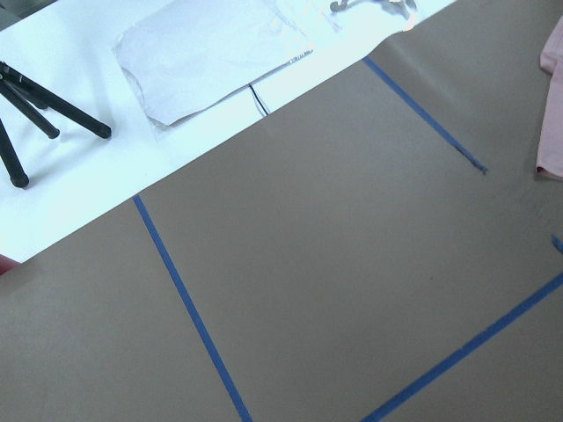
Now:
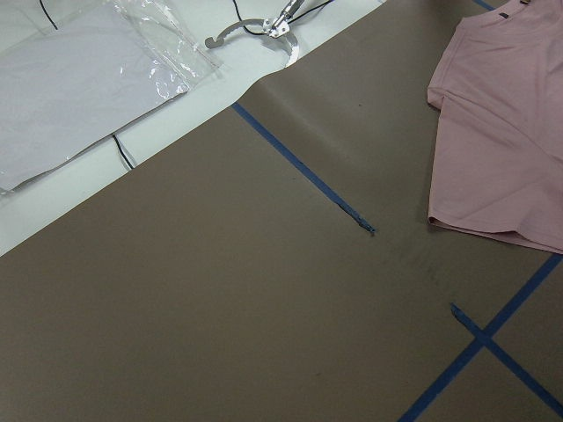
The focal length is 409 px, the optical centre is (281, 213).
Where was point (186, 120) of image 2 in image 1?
[311, 74]
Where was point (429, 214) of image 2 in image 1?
[537, 163]
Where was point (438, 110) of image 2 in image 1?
[550, 74]
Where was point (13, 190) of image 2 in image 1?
[171, 125]
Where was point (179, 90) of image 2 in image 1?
[306, 48]
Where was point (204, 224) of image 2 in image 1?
[339, 156]
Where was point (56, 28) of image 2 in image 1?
out of view
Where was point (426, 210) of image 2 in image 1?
[534, 160]
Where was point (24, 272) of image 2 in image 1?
[197, 182]
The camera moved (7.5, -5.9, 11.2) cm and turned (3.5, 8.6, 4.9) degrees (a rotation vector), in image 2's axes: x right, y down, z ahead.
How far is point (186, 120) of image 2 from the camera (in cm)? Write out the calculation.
Same point in image 1: (311, 74)
Lens distortion: small
Corrected for the turn = (311, 74) rotated by (-3.5, -8.6, -4.9) degrees = (239, 102)
Disparity in x = 239 - 186 = 53 px
Pixels from centre = 239 - 281 = -42 px
Depth = (focal length · move right - pixels from centre · move ahead) / disparity = (409 · 7.5 - (-42) · 11.2) / 53 = (3067.5 - (-470.4)) / 53 = 3537.9 / 53 = 66.8 cm
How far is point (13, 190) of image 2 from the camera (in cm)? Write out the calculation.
Same point in image 1: (171, 125)
Lens distortion: small
Corrected for the turn = (171, 125) rotated by (-3.5, -8.6, -4.9) degrees = (97, 160)
Disparity in x = 97 - 13 = 84 px
Pixels from centre = 97 - 281 = -184 px
Depth = (focal length · move right - pixels from centre · move ahead) / disparity = (409 · 7.5 - (-184) · 11.2) / 84 = (3067.5 - (-2060.8)) / 84 = 5128.3 / 84 = 61.1 cm
